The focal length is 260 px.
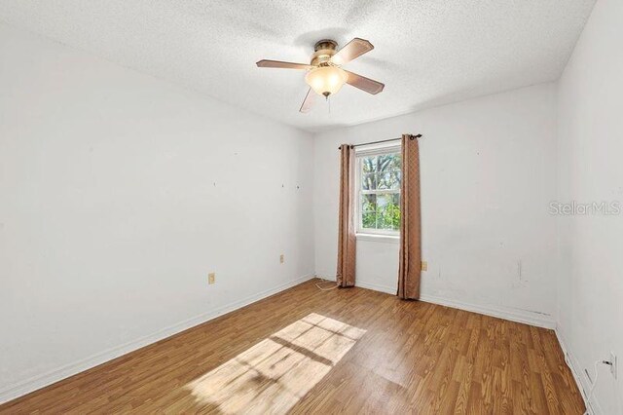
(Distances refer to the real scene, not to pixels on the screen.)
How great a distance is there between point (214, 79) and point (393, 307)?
3168mm

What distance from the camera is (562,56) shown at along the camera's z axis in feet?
6.93

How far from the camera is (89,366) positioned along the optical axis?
203 cm

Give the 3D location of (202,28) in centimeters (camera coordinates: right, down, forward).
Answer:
(-74, -122, 179)

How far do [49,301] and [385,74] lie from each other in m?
3.23

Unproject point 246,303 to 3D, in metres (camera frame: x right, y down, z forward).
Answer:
(-0.81, 1.20, 3.28)

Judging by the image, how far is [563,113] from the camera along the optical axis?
7.75 feet

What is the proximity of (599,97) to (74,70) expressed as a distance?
353 cm

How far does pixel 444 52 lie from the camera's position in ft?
6.77

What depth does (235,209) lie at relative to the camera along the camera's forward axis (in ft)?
10.5

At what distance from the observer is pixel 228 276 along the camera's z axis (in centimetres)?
310

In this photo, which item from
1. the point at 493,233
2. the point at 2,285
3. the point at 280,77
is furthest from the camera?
the point at 493,233

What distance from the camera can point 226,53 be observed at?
2.08 m

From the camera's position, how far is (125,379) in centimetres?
191

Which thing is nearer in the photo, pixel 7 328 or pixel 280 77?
pixel 7 328

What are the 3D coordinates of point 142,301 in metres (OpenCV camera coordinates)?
(-1.53, 0.85, 2.38)

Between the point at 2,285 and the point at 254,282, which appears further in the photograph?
the point at 254,282

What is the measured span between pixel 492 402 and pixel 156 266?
2.81 m

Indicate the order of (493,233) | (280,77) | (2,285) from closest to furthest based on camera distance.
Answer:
(2,285)
(280,77)
(493,233)

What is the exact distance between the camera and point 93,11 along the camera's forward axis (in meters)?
1.63

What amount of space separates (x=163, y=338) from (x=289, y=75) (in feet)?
8.94

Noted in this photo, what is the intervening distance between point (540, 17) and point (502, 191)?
1.69 m

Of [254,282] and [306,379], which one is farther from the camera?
[254,282]
